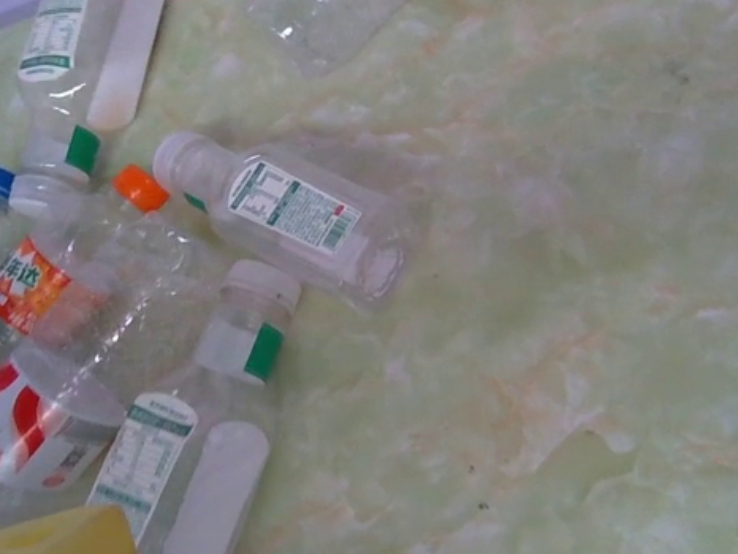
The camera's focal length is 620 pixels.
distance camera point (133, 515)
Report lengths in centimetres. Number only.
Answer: 28
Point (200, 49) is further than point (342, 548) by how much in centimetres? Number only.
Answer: 15
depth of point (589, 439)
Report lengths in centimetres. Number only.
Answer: 28
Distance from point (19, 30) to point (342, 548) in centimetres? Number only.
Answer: 49
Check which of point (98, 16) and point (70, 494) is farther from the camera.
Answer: point (98, 16)
